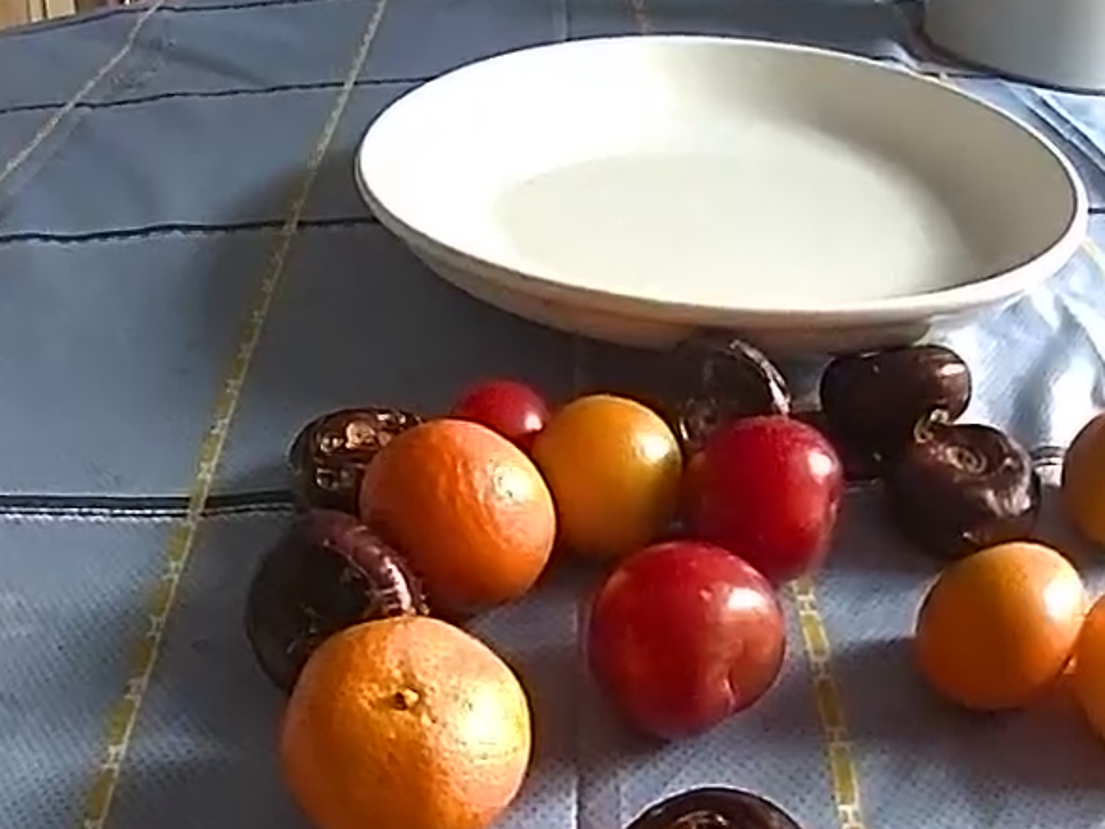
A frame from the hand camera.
depth of the large orange @ (411, 723)
[centimetres] Just the number. -> 20
depth of the white plate
[centimetres] Just the number. -> 43
depth of the red fruit @ (681, 629)
[centimetres] Just the number. -> 23
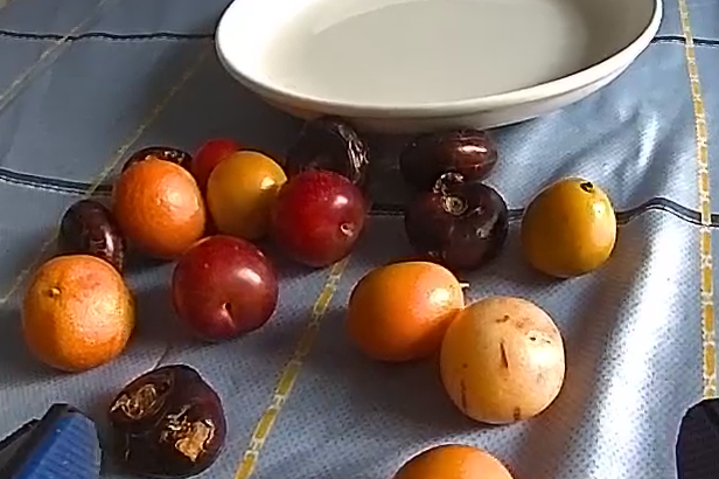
depth of the white plate
[centimetres] Just the number. -> 44
depth of the red fruit @ (225, 277)
[centimetres] Just the number. -> 26
depth of the tangerine @ (77, 304)
[centimetres] Just the number. -> 25
